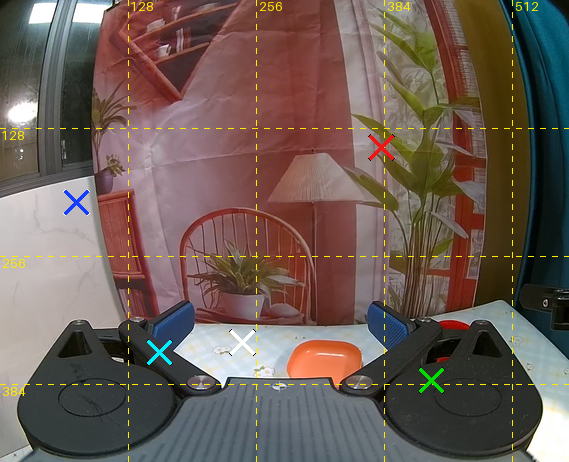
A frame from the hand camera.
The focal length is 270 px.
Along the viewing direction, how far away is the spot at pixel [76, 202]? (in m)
Maybe 0.817 metres.
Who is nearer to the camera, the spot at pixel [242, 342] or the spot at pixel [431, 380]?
Should be the spot at pixel [431, 380].
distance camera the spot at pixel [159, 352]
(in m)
About 0.072 metres.
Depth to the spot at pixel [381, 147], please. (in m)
I'd estimate 0.624 metres.
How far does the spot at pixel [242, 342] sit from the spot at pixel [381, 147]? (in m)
Somewhere around 0.606 metres.
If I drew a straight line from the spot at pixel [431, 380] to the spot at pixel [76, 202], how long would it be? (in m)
It's about 1.154 metres.
